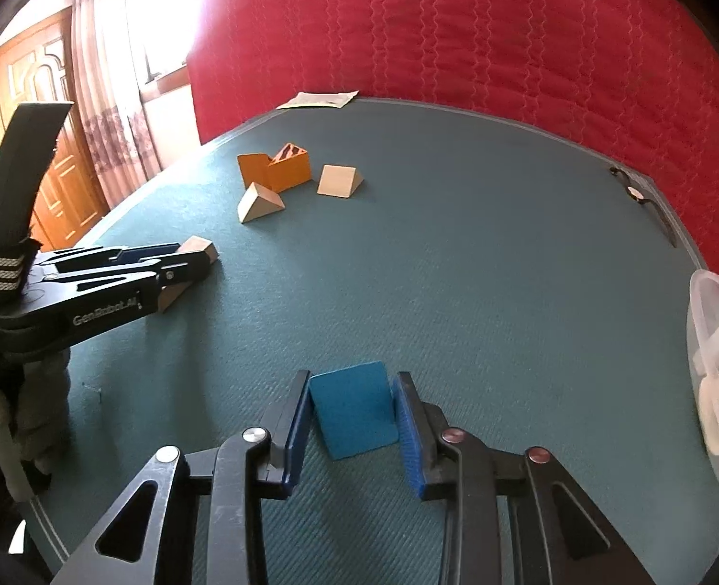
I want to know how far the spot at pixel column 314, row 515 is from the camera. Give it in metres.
about 0.09 metres
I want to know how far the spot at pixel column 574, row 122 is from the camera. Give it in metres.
about 0.37 metres
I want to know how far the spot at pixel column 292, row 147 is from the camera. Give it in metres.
about 0.25 metres
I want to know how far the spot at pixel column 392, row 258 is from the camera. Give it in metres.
about 0.18 metres
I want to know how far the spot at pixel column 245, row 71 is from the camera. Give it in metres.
about 0.56 metres
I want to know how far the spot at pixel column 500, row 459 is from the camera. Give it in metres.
about 0.07 metres
